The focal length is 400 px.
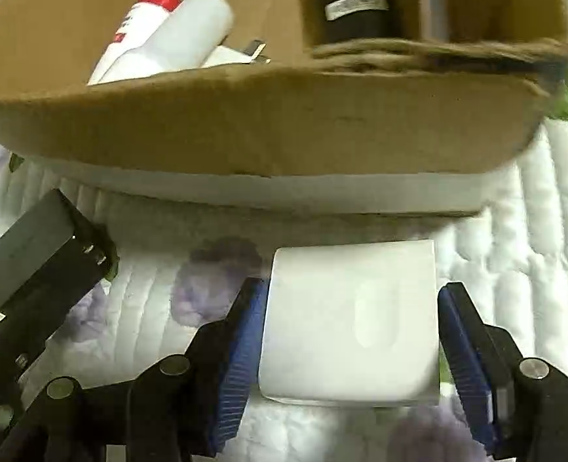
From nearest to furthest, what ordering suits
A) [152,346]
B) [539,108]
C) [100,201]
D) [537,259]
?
[539,108] < [537,259] < [152,346] < [100,201]

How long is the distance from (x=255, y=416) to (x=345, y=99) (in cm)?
12.3

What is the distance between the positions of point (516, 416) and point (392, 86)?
6.4cm

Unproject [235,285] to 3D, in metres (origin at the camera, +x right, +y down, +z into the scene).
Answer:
(-0.021, 0.023, 0.172)

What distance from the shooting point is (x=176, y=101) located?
8.0 cm

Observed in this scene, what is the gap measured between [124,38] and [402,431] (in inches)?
8.85

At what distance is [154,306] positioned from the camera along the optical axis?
0.18 metres

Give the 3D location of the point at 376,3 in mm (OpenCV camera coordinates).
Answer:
(41, -108, 167)

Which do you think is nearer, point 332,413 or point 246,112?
point 246,112

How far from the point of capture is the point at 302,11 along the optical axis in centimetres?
19.9

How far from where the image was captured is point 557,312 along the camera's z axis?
119mm

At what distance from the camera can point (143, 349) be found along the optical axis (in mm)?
171

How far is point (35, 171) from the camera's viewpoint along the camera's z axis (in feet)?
0.73

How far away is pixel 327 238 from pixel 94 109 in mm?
107

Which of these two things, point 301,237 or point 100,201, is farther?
point 100,201

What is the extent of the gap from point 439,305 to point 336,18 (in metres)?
0.14

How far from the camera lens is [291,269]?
12.0 cm

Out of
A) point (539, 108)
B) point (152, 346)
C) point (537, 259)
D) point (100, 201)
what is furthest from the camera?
point (100, 201)

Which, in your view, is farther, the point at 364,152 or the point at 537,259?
the point at 537,259

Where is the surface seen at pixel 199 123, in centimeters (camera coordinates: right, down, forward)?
(-2.0, -2.4, 8.8)

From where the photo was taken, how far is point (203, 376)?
0.250ft

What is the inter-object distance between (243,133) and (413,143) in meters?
0.04

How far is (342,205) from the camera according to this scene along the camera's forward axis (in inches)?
5.64
